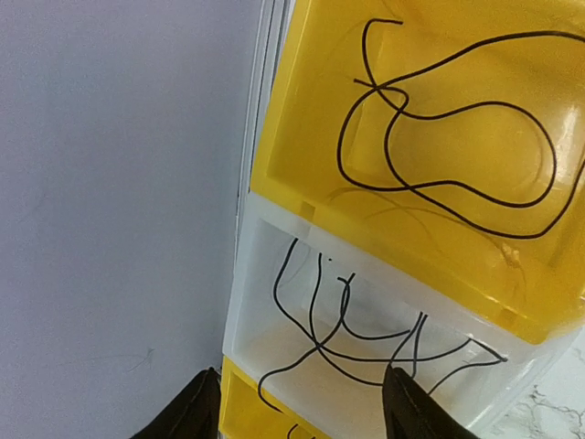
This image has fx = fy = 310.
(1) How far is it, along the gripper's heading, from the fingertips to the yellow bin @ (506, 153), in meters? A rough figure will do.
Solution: Around 0.08 meters
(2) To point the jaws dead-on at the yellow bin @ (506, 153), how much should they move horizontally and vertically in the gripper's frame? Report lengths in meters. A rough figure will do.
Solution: Right: 0.11 meters / up: 0.07 meters
